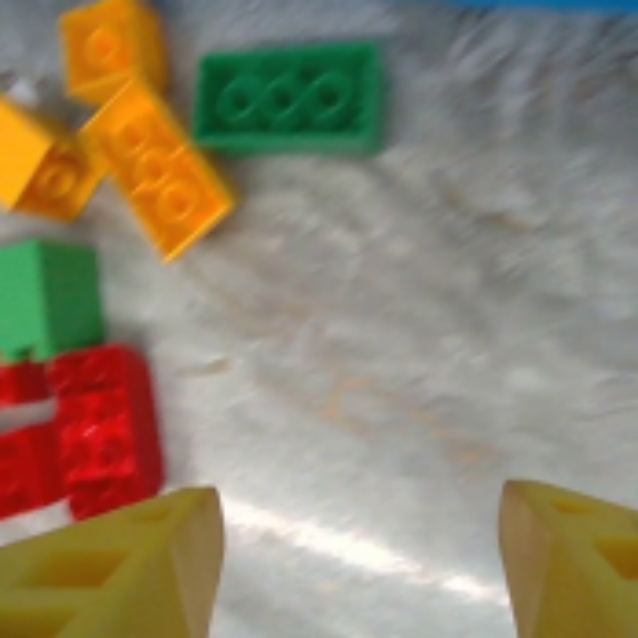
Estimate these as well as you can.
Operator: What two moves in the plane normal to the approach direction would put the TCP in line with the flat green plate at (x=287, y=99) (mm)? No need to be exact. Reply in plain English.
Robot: The planar move that aligns the end effector with the flat green plate at (x=287, y=99) is 24 mm left and 55 mm up.
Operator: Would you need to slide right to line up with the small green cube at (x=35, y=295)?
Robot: No
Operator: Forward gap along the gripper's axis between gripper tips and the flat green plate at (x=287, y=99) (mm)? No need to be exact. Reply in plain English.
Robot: Measured along the approach axis, the fingertips are short of the flat green plate at (x=287, y=99) by 132 mm.
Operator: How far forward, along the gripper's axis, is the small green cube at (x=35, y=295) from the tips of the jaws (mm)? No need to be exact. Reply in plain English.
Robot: Looking down the gripper's axis, the fingertips are behind the small green cube at (x=35, y=295) by 110 mm.
